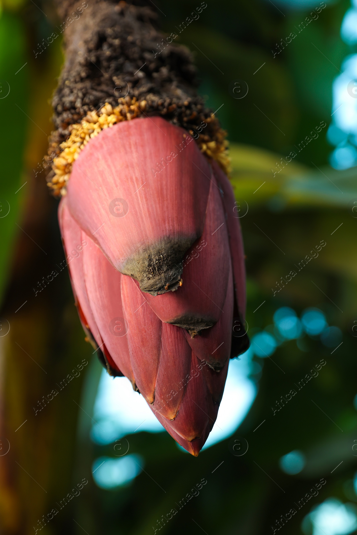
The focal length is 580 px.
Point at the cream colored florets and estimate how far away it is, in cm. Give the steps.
Location: (106, 122)
Endpoints: (60, 145), (222, 130)
Size in pixels = sqrt((222 - 60)^2 + (145 - 130)^2) = 163 px
True size: about 8.5 cm
Depth = focal length * true size / size in pixels = 580 * 8.5 / 163 = 30.2 cm
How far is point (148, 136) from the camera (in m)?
0.287
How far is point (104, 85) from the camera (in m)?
0.312
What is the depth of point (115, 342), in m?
0.278
